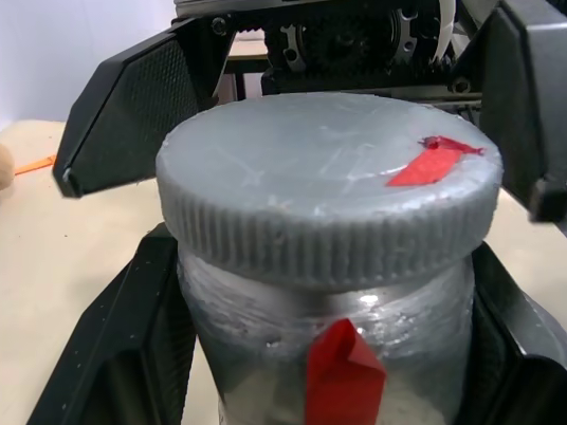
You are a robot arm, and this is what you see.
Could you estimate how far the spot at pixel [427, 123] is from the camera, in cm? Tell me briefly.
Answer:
6.9 cm or so.
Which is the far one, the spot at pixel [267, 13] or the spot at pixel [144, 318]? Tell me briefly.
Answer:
My answer is the spot at pixel [267, 13].
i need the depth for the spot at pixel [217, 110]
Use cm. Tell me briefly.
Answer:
The spot at pixel [217, 110] sits about 7.4 cm away.
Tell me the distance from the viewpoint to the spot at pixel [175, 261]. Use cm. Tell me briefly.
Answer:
I'd say 7.3 cm.
